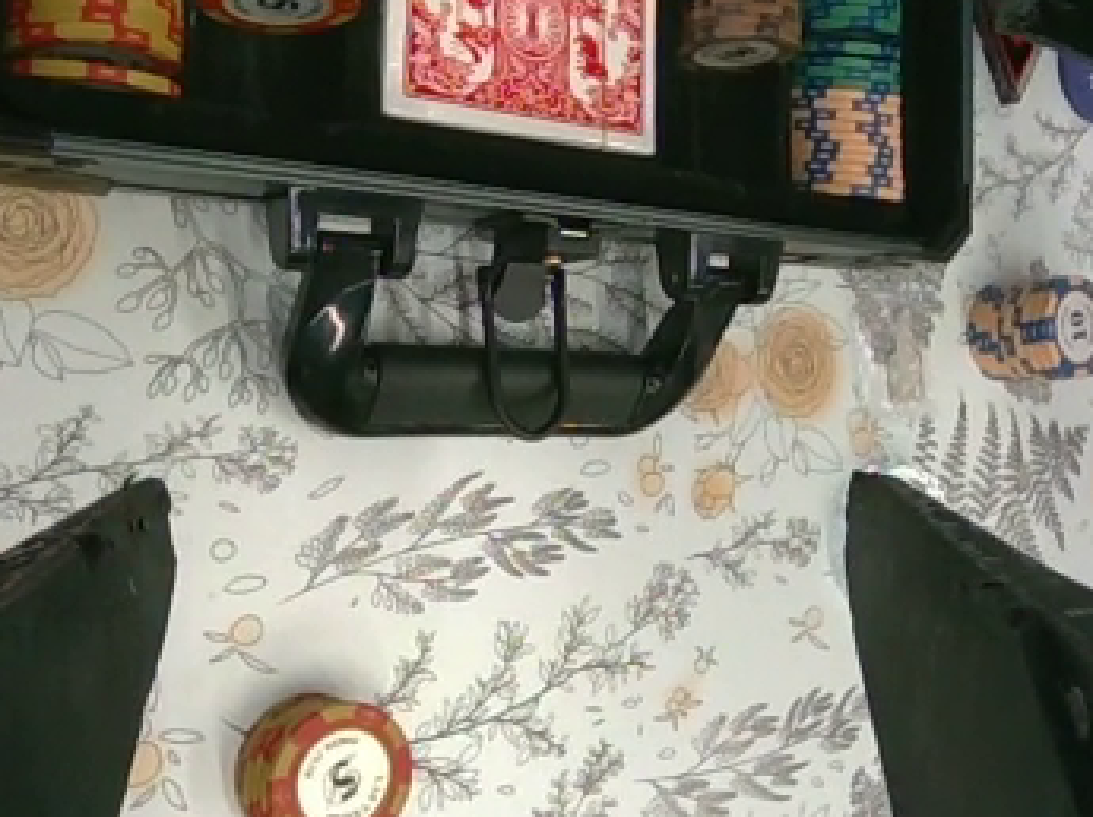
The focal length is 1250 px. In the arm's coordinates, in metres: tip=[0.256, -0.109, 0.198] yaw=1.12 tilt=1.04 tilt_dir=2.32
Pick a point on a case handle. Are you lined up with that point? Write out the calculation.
Case handle: pixel (350, 384)
Spot straight below the gripper: (111, 464)
Offset right in the picture ≈ 0.056 m
Offset up in the picture ≈ 0.020 m
Picture right, in the arm's axes = (cos(yaw), sin(yaw)) = (cos(1.12), sin(1.12)) = (0.436, 0.900)
Picture up, in the arm's axes = (-sin(yaw), cos(yaw)) = (-0.900, 0.436)
Move = offset right * picture right + offset up * picture up = 0.056 * (0.436, 0.900) + 0.020 * (-0.900, 0.436) = (0.006, 0.059) m
New position = tip + move = (0.256, -0.109) + (0.006, 0.059) = (0.262, -0.050) m
Length of the move = sqrt(0.006^2 + 0.059^2) = 0.059 m
Lined up (within 0.02 m)? 0.059 >= 0.02, so no
